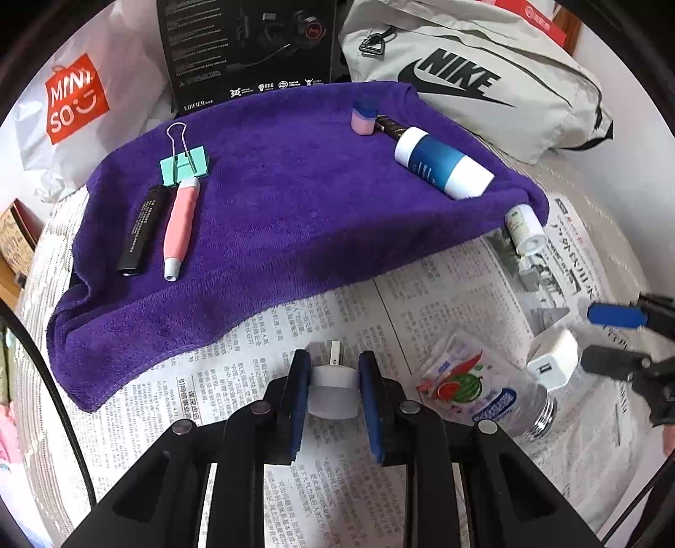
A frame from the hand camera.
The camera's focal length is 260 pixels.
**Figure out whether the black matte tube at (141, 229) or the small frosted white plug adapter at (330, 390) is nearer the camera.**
small frosted white plug adapter

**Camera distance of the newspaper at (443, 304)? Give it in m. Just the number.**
0.146

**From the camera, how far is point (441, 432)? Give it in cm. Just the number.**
6.4

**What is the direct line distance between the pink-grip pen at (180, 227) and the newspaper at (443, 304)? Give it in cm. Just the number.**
17.1

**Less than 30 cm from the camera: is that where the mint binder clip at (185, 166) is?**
Yes

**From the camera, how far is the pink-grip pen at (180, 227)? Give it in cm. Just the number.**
14.2

